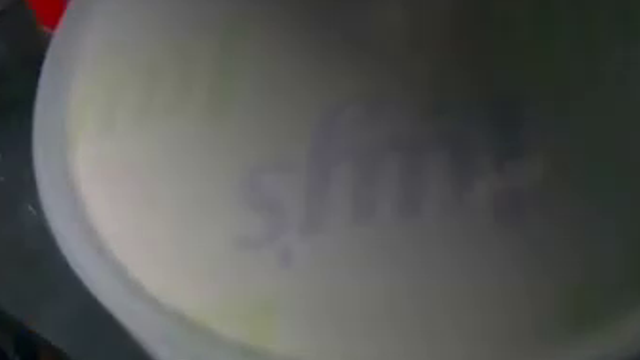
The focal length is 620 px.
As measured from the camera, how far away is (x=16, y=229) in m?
0.390

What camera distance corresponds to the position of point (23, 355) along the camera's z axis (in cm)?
21.1

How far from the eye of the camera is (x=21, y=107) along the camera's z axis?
0.458 m

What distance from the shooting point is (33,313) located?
0.350 meters

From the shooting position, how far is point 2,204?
1.325 feet
